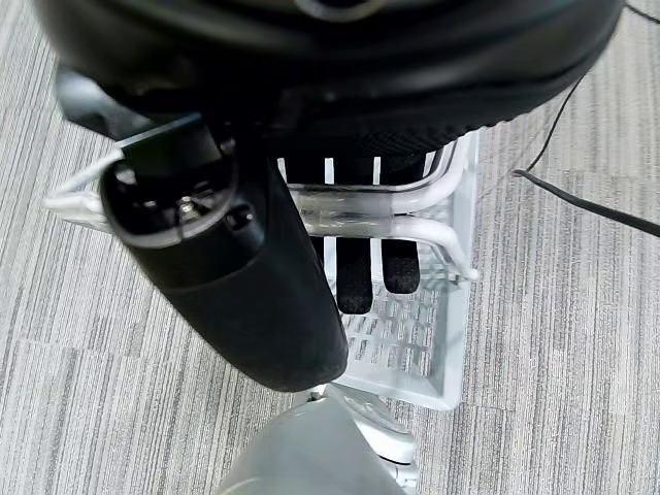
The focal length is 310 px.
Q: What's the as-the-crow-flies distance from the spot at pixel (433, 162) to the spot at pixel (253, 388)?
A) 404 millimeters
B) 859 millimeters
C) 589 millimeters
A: C)
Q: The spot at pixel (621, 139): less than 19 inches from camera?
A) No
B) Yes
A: A)
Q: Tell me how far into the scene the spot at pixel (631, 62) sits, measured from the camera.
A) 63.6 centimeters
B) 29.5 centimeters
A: A)
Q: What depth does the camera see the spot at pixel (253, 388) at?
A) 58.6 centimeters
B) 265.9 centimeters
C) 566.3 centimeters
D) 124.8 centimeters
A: A)
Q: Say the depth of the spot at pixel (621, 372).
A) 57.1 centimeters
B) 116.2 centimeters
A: A)
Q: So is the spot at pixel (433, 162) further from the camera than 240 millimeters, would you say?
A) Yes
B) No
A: B)
